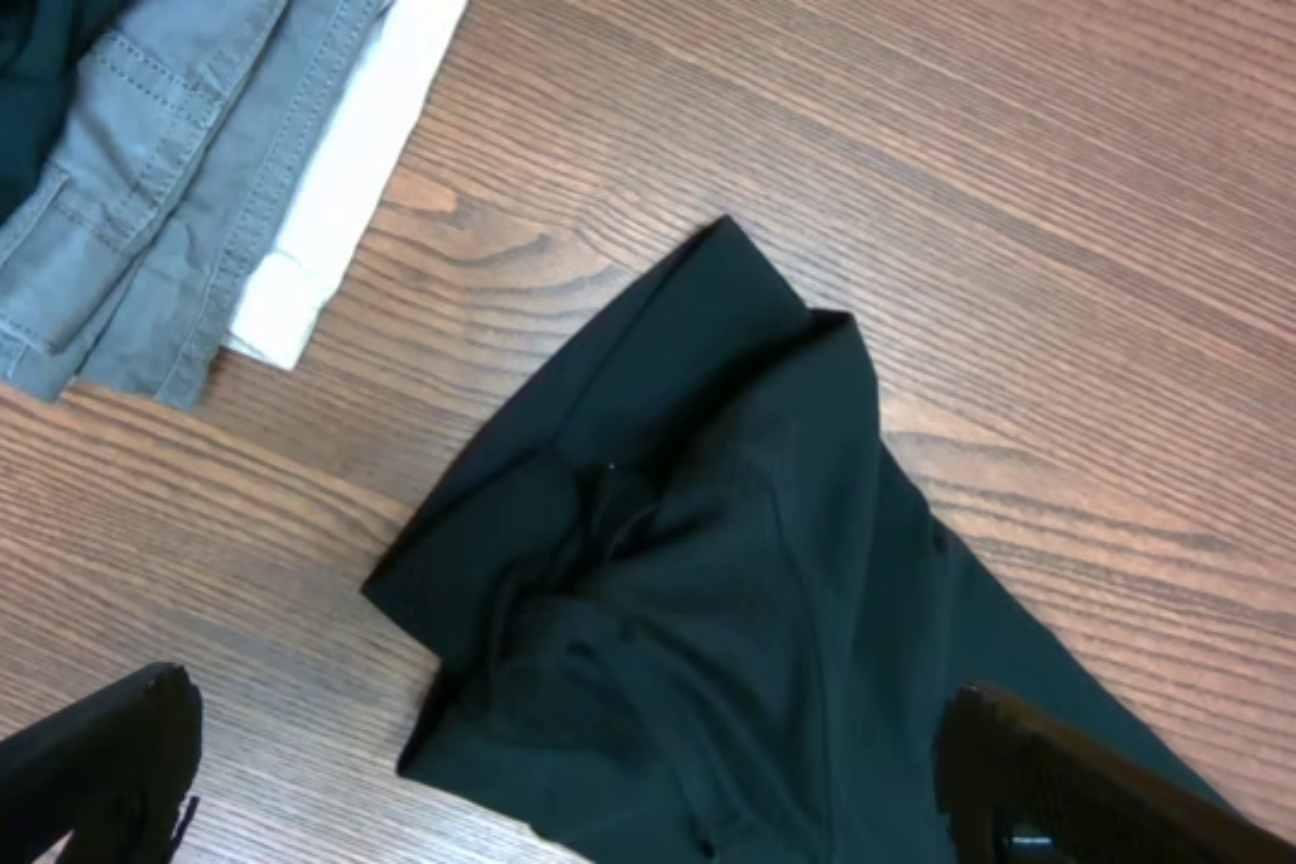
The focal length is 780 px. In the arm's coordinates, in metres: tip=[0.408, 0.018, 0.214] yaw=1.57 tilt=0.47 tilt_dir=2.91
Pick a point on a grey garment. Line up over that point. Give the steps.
Grey garment: at (99, 291)
Where the gripper would land: (506, 519)
Error right in the picture ≈ -0.130 m
Error up in the picture ≈ 0.077 m
Picture right, in the arm's axes = (cos(yaw), sin(yaw)) = (cos(1.57), sin(1.57)) = (0.001, 1.000)
Picture up, in the arm's axes = (-sin(yaw), cos(yaw)) = (-1.000, 0.001)
Move = error right × picture right + error up × picture up = -0.130 × (0.001, 1.000) + 0.077 × (-1.000, 0.001) = (-0.077, -0.130) m
Goal = tip + move = (0.408, 0.018) + (-0.077, -0.130) = (0.331, -0.112) m
Distance to move = √((-0.077)² + (-0.130)²) = 0.151 m
Lined up before the move (within 0.02 m)? 0.151 ≥ 0.02, so no
